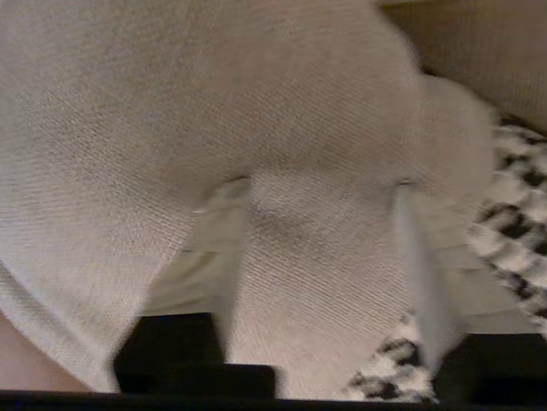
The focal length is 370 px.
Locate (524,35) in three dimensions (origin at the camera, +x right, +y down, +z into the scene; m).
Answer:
(0.156, -0.106, 0.223)

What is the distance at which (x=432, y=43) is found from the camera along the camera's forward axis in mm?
229

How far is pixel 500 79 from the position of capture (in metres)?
0.234

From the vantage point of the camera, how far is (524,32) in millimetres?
223

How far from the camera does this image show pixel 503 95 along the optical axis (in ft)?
0.780

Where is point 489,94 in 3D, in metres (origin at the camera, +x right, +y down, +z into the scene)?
(0.143, -0.073, 0.238)

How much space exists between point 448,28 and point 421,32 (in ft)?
0.053

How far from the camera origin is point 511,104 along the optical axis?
0.239 metres

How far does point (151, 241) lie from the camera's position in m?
0.147

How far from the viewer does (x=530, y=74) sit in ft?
0.759

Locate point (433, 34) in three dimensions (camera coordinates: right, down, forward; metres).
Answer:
(0.100, -0.106, 0.227)

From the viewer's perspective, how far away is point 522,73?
9.13 inches

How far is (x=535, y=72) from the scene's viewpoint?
231 mm
